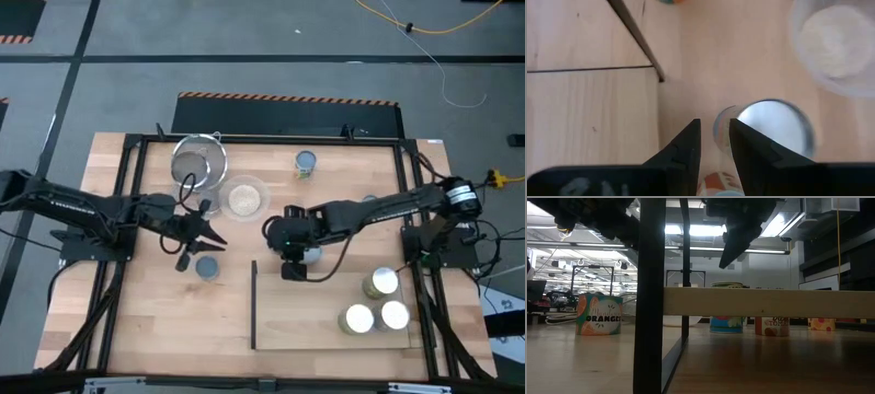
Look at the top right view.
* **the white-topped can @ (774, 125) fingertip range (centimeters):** 6
